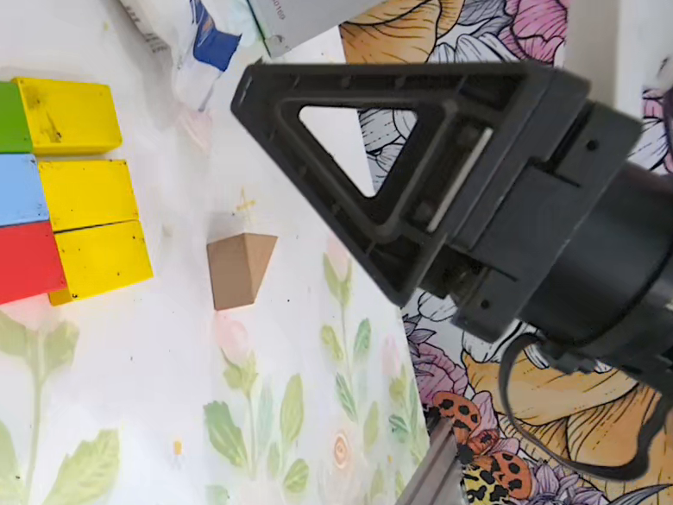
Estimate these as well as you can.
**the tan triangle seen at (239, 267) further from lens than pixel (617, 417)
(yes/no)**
no

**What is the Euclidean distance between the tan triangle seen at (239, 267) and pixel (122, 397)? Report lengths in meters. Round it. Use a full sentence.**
A string stretched from the tan triangle seen at (239, 267) to pixel (122, 397) would measure 0.11 meters.

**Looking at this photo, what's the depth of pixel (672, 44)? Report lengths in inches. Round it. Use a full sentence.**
The distance between the lens and pixel (672, 44) is 9 inches.

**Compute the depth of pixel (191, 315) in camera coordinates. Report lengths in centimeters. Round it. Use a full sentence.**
From the viewpoint of this photo, pixel (191, 315) is 34 centimeters away.

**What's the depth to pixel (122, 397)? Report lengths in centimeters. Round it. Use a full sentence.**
Along the camera's viewing axis, pixel (122, 397) is 28 centimeters out.

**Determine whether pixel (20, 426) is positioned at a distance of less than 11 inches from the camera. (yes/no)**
yes

